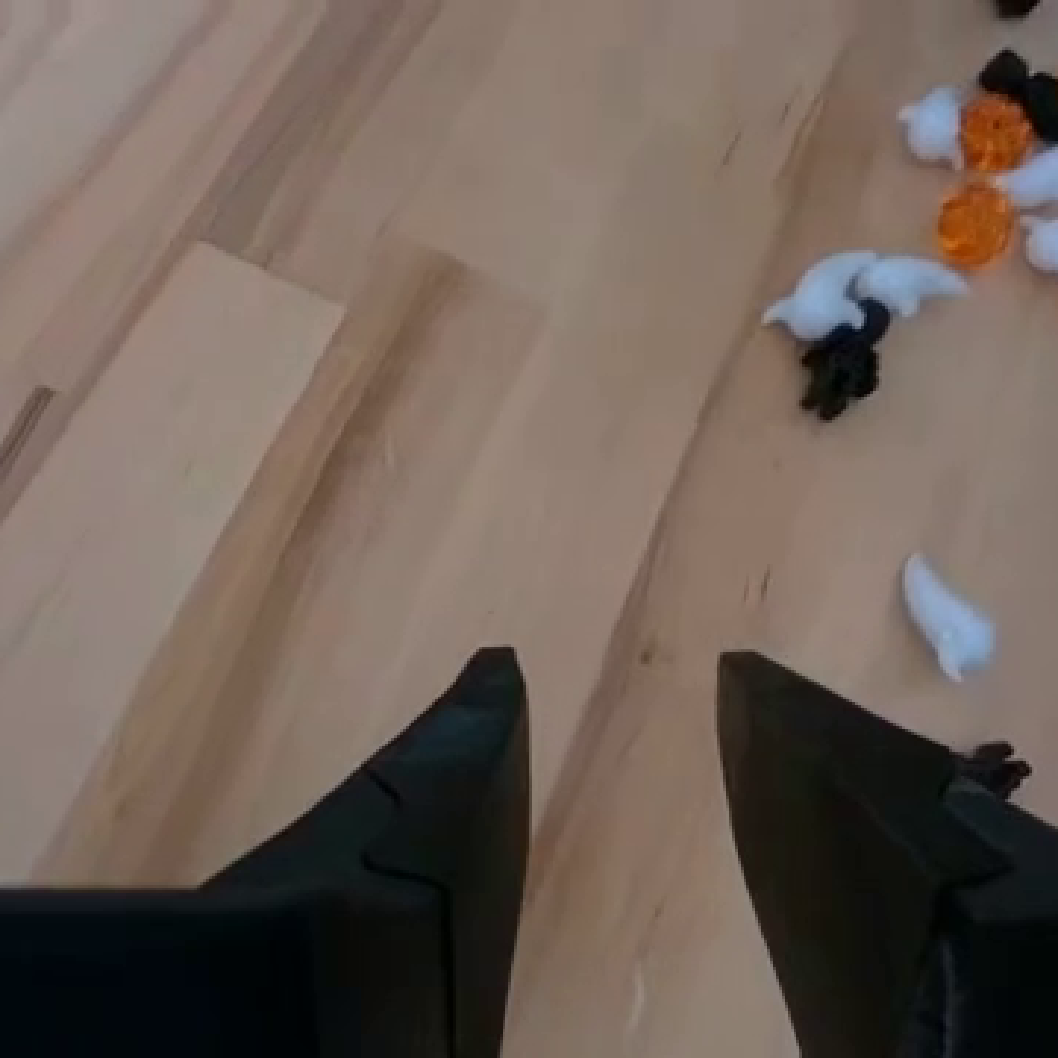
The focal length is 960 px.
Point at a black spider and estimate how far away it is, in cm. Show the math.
Position in the image: (839, 357)
Edges: (803, 402), (885, 330)
Span in pixels = sqrt((885 - 803)^2 + (402 - 330)^2) = 109 px
Real span: about 3.0 cm
Depth = focal length * real span / span in pixels = 960 * 3.0 / 109 = 26.4 cm
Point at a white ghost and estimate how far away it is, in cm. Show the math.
Position in the image: (956, 630)
Edges: (903, 582), (984, 663)
Span in pixels = sqrt((984 - 903)^2 + (663 - 582)^2) = 115 px
Real span: about 2.8 cm
Depth = focal length * real span / span in pixels = 960 * 2.8 / 115 = 23.4 cm
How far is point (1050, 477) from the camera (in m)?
0.264
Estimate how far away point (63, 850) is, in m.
0.196
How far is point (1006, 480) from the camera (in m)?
0.261
